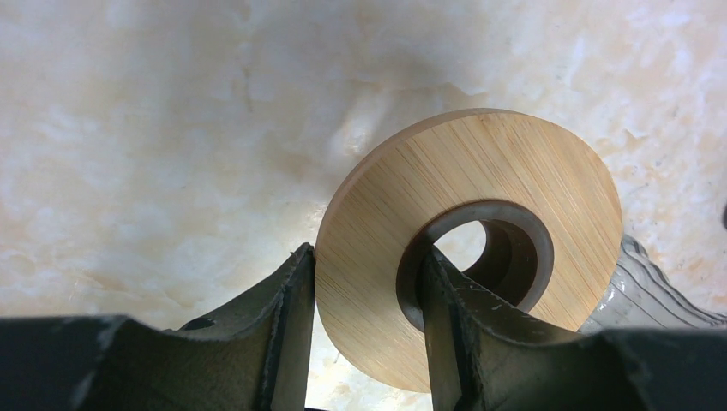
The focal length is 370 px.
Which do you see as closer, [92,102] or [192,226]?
[92,102]

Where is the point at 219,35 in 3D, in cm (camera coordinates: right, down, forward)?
(-6.3, -7.1, 15.4)

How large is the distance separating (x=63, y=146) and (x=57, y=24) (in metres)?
0.05

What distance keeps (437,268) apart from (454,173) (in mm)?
31

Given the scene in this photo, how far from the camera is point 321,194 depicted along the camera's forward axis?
20.4 cm

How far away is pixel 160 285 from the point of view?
0.20 meters

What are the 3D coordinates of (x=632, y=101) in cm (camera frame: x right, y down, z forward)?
(17.6, -7.0, 24.5)

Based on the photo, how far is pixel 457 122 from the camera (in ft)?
0.37

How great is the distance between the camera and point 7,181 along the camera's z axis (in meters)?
0.15

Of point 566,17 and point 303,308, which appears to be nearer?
point 303,308

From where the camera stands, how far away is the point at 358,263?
0.13 m

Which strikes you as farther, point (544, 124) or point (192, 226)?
point (192, 226)

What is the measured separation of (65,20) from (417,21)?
0.14 metres

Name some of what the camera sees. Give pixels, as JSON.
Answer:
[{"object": "loose wooden ring", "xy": [480, 171]}]

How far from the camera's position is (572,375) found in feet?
0.14

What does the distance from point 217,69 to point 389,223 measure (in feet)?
0.34

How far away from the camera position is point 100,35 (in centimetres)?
14.1

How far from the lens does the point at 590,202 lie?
132 millimetres
